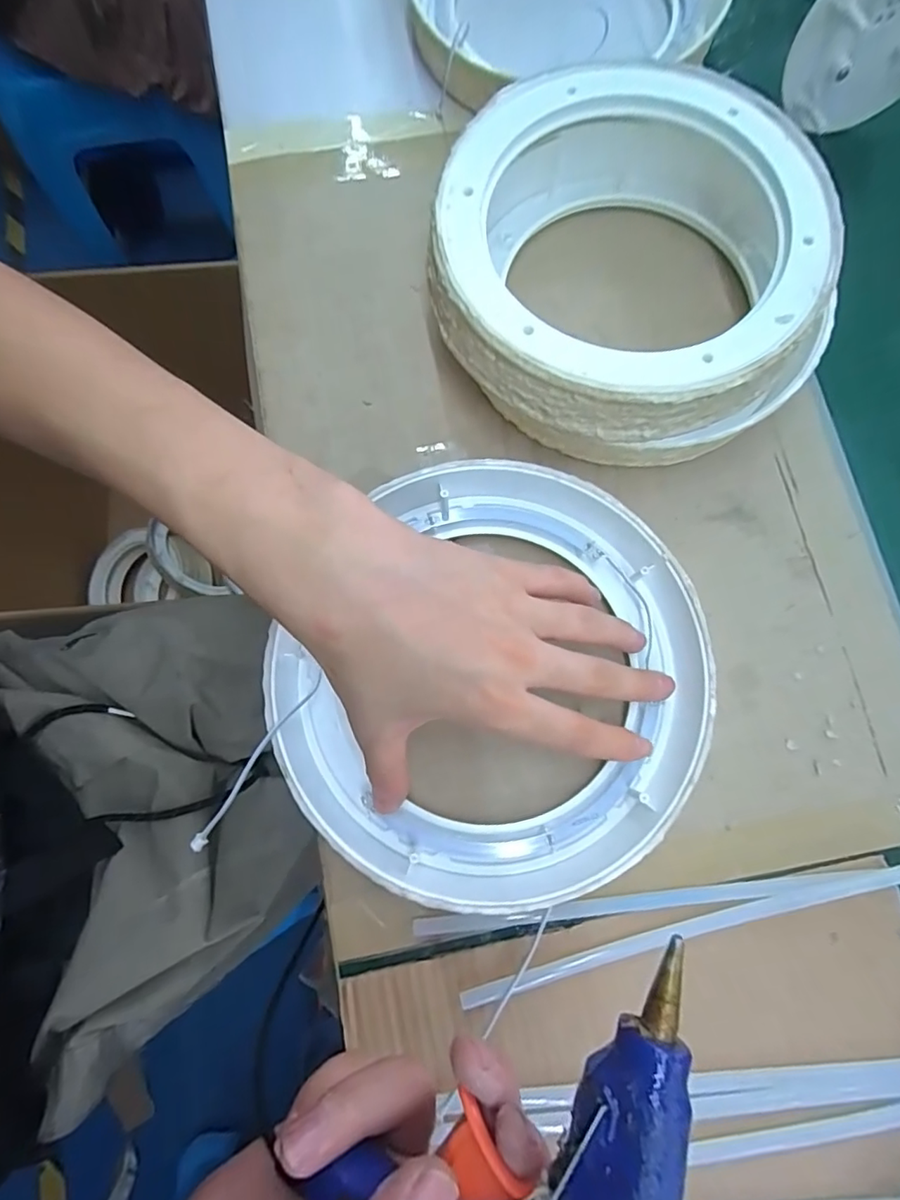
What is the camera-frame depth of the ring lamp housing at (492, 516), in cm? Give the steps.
Edge pixels: (489, 460), (489, 914)
Physical span across the view ≈ 23.3 cm
Span in the image = 914 - 460 = 454 px
Focal length ≈ 550 px
Depth = focal length × physical span / span in the image = 550 × 23.3 / 454 = 28.2 cm
